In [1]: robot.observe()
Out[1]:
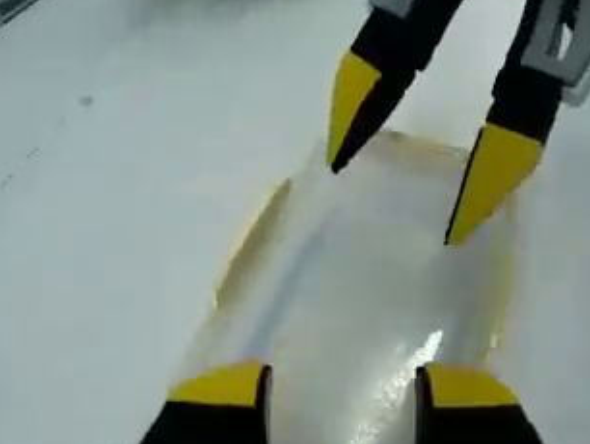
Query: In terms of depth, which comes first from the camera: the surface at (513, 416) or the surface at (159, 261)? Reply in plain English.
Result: It's the surface at (513, 416).
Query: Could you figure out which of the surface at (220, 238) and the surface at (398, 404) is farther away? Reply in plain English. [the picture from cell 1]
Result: Looks like the surface at (220, 238).
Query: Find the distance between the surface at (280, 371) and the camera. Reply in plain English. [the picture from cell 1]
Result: Estimated at 0.21 meters.
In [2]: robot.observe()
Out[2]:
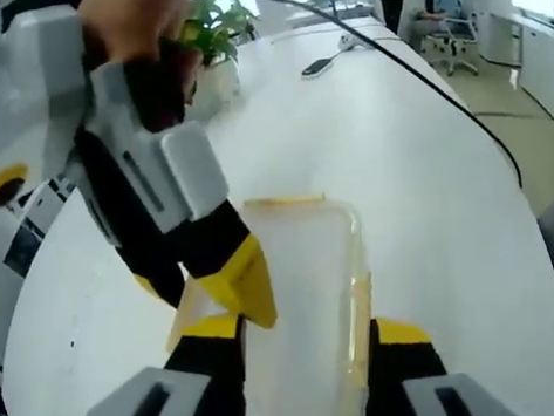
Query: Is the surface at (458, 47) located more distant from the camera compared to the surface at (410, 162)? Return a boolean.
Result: True
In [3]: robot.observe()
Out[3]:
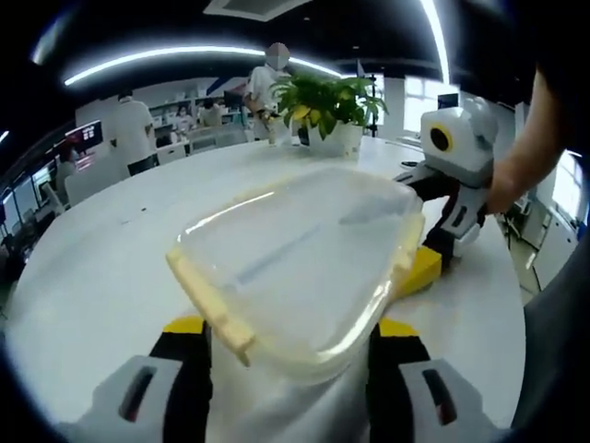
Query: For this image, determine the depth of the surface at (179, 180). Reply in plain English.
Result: It's roughly 0.45 meters from the lens.
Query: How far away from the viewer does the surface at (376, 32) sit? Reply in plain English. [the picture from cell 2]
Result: About 0.74 meters from the camera.
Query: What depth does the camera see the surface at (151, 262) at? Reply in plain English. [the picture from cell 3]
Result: Approximately 0.18 meters.
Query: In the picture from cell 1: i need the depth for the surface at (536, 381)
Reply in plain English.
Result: Depth: 0.19 meters.
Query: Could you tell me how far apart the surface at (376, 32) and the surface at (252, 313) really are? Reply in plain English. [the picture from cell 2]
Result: Best guess: 1.05 meters.
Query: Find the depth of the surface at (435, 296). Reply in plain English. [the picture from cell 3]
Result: It's roughly 0.13 meters from the lens.
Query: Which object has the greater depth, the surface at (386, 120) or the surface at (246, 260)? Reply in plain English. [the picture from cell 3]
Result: The surface at (386, 120) is further.
